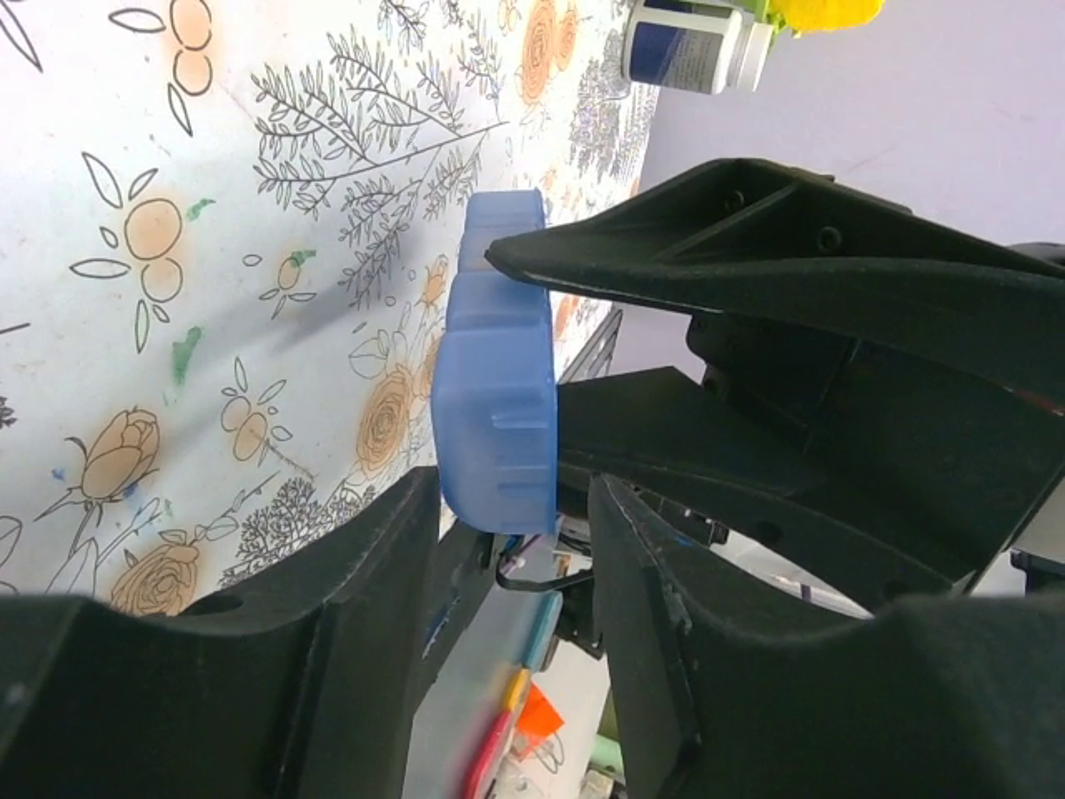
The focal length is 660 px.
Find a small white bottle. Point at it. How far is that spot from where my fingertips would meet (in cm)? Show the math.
Where the fingertips would meet: at (513, 484), depth ≈ 14.9 cm
Small white bottle: at (683, 45), depth ≈ 40.6 cm
Ahead = object depth − fingertip depth = 40.6 − 14.9 = 25.7 cm
Right of the fingertips ≈ 10.4 cm
Down from the fingertips ≈ -24.4 cm
Total distance = √(ahead² + right² + down²) = √(25.7² + 10.4² + (-24.4)²) = 36.9 cm
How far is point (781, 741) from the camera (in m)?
0.048
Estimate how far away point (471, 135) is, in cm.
23.8
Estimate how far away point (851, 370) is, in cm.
16.5
